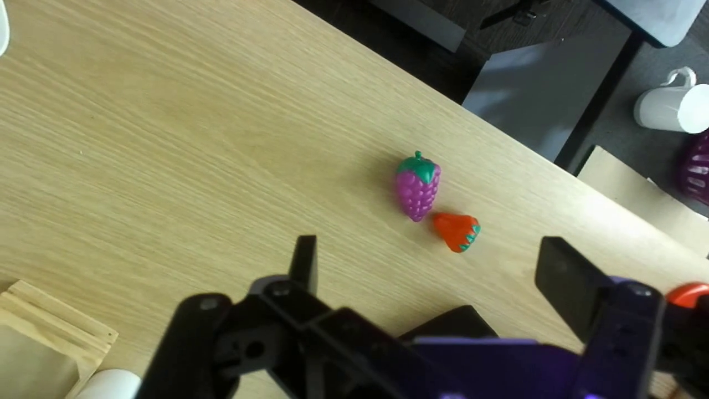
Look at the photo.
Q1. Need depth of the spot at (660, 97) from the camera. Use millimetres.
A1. 653 millimeters

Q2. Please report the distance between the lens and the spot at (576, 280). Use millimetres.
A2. 133 millimeters

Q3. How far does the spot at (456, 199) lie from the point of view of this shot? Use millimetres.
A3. 487 millimeters

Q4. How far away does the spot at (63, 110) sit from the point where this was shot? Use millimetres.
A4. 389 millimeters

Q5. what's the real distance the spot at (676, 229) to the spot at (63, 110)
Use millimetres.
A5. 974 millimeters

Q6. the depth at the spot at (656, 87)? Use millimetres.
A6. 691 millimeters

